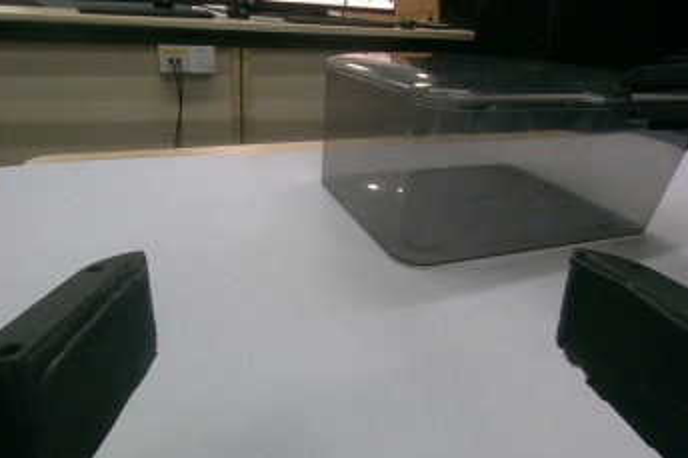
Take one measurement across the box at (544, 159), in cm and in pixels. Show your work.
True size ≈ 25.4 cm
Edges: (325, 159), (681, 159)
Apparent size = 681 - 325 = 356 px
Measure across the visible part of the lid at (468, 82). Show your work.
True size ≈ 18.0 cm
Edges: (338, 73), (627, 94)
Apparent size = √((627 - 338)² + (94 - 73)²) = 290 px
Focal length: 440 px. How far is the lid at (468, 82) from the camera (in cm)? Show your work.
Distance from the camera = focal length · true size / apparent size = 440 · 18.0 / 290 = 27.3 cm
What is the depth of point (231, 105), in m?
1.486
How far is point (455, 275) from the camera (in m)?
0.268
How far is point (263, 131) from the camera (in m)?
1.592
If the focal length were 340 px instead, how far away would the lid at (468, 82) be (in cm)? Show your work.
Distance from the camera = focal length · true size / apparent size = 340 · 18.0 / 290 = 21.1 cm
